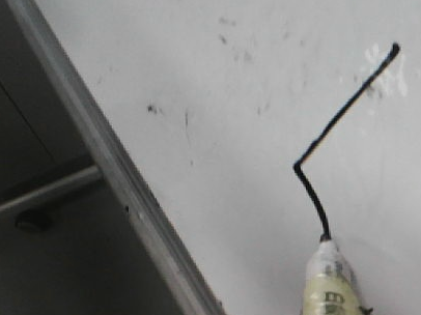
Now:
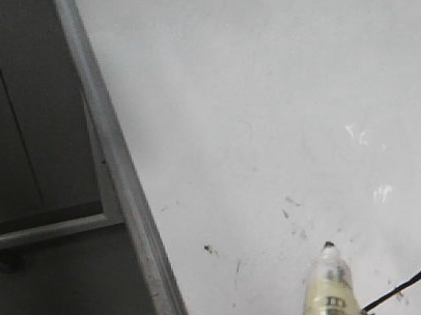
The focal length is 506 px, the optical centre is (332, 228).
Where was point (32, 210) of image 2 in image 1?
[43, 166]
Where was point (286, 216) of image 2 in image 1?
[226, 40]
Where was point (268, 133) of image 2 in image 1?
out of view
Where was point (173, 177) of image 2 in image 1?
[101, 40]
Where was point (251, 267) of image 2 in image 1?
[201, 115]
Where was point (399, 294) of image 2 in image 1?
[369, 89]
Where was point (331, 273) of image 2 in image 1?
moved
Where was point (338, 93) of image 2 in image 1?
out of view
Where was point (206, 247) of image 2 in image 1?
[151, 107]
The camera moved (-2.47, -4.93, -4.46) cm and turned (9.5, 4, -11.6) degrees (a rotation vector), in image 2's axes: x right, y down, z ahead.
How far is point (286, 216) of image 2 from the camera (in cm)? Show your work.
Match in image 1: (226, 40)
Lens distortion: small
With the camera's turn undone = (226, 40) rotated by (-9.5, -4, 11.6) degrees = (225, 108)
Parallax in y = 108 - 216 = -108 px
Pixels from centre = 108 - 228 = -120 px
Depth = (focal length · move down - pixels from centre · move ahead) / parallax = (506 · (-4.93) - (-120) · (-4.46)) / (-108) = (-2494.58 - 535.2) / (-108) = -3029.78 / (-108) = 28.1 cm
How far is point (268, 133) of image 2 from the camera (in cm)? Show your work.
Match in image 1: out of view, so can't triangulate
Depth ≈ 30.8 cm
